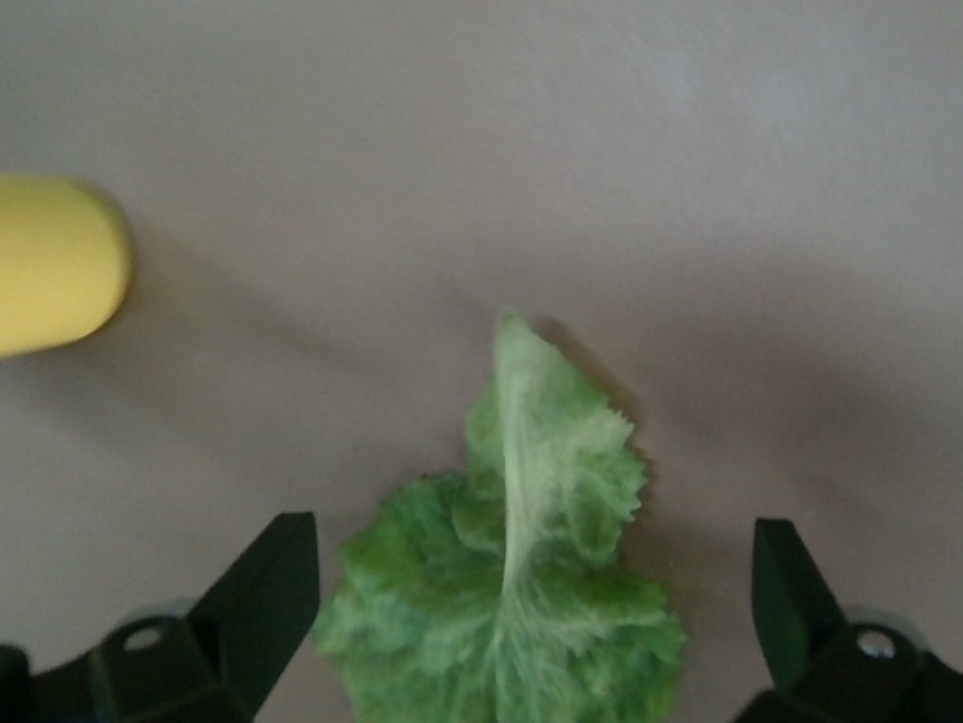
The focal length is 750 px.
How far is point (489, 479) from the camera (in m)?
0.234
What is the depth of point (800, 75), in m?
0.214
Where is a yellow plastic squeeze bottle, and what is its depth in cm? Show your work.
Pixel: (50, 241)
Edges: (50, 177), (50, 347)
Apparent span = 347 − 177 = 170 px
Real span ≈ 5.9 cm
Distance = focal length × real span / apparent span = 750 × 5.9 / 170 = 26.0 cm
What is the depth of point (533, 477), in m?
0.217
